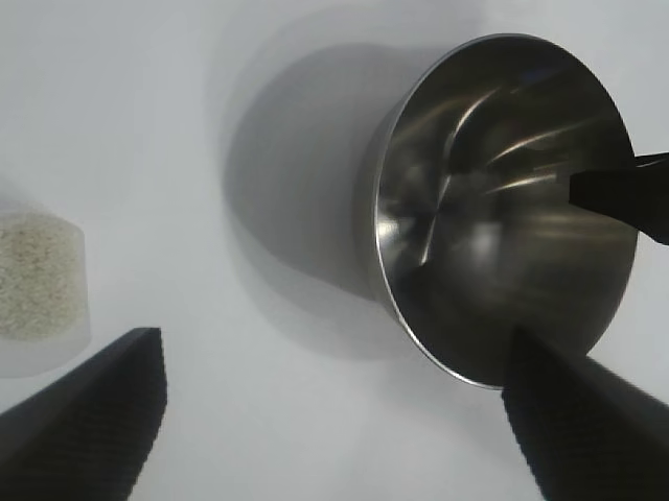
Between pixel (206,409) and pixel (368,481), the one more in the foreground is pixel (206,409).
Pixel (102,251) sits 30.1 cm from the camera.
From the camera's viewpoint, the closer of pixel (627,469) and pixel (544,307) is pixel (627,469).
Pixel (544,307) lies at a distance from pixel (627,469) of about 28.0 cm.
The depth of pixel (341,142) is 35.2 cm.
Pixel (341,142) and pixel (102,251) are 15.7 cm apart.
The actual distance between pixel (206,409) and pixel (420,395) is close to 15.4 cm.
